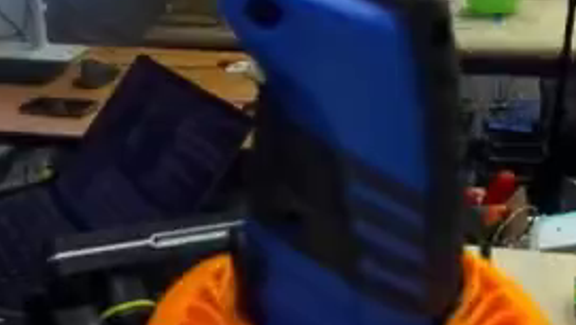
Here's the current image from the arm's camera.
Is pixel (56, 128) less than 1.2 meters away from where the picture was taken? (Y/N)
N
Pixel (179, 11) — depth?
~244.4 centimeters
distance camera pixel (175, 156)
~87.9 centimeters
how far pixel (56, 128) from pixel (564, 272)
~107.3 centimeters
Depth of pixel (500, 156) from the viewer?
~260.4 centimeters
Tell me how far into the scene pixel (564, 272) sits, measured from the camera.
~81.3 centimeters
